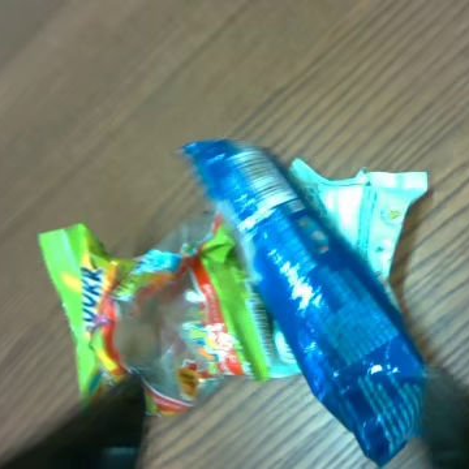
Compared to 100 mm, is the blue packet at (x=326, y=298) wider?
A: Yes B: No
B
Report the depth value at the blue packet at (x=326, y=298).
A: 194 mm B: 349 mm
A
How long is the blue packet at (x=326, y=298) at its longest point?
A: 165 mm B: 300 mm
A
